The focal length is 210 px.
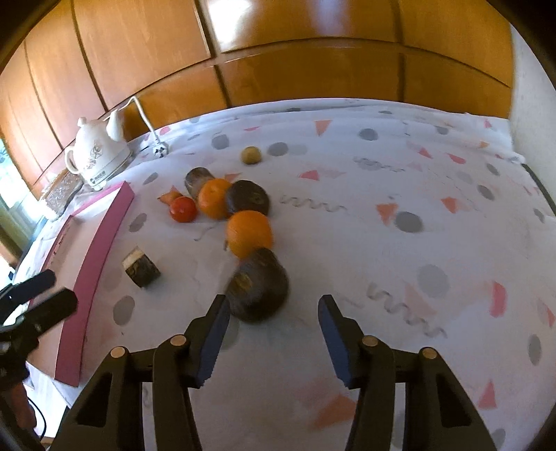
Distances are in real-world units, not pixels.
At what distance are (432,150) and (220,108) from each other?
1.420ft

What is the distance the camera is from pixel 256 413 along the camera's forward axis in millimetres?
98

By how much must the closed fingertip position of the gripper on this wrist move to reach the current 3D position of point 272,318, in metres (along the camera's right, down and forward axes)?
(-0.001, 0.015, 0.010)

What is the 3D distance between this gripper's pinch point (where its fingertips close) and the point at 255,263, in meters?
0.026

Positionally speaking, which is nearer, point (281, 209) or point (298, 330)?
point (298, 330)

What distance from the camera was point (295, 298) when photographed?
14.6 cm

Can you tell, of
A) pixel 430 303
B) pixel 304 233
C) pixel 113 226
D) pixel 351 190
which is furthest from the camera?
pixel 113 226

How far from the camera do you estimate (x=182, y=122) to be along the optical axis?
407 millimetres

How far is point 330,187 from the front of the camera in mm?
216

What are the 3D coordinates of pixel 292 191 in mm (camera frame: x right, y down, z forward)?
(21, -53, 223)

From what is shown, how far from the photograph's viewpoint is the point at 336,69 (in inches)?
12.17

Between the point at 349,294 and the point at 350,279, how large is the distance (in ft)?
0.040

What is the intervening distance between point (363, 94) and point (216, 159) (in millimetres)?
332

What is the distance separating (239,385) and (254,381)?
0.010m

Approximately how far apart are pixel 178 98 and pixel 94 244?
39.9 centimetres

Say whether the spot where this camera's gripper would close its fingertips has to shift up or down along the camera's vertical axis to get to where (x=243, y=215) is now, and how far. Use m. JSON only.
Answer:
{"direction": "up", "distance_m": 0.056}

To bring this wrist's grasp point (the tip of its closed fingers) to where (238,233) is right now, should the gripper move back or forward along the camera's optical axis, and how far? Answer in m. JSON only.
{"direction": "forward", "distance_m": 0.026}

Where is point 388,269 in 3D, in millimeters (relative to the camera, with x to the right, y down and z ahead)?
(89, 21, 146)

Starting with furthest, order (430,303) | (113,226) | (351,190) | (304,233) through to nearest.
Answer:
(113,226)
(351,190)
(304,233)
(430,303)

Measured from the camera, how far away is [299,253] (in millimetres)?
171

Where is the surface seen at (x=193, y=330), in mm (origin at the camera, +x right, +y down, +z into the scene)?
(-33, 38, 81)

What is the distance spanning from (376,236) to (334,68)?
370 mm

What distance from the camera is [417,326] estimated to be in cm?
11.3

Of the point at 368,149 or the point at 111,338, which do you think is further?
the point at 368,149

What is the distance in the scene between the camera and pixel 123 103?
383 mm

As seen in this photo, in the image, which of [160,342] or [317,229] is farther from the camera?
[317,229]

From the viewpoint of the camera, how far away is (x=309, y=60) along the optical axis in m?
0.305
